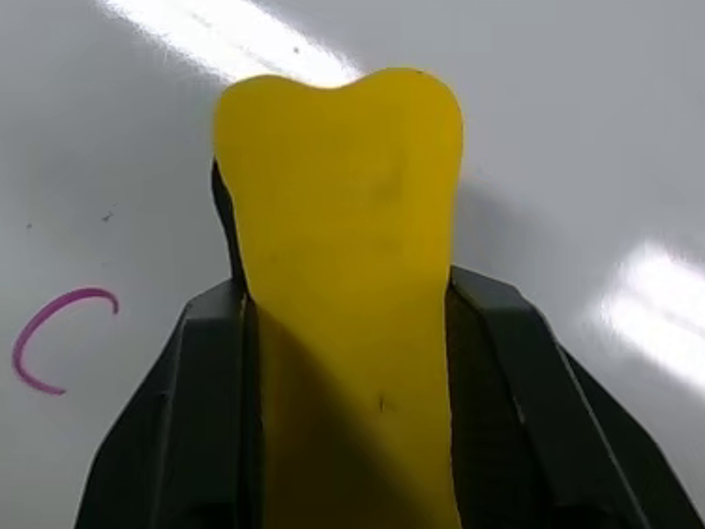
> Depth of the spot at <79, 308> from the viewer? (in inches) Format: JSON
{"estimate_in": 6.2}
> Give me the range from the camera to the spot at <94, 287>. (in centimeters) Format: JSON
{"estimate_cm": 15.7}
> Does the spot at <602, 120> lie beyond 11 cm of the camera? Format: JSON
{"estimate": true}
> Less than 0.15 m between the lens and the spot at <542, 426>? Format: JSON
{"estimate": true}
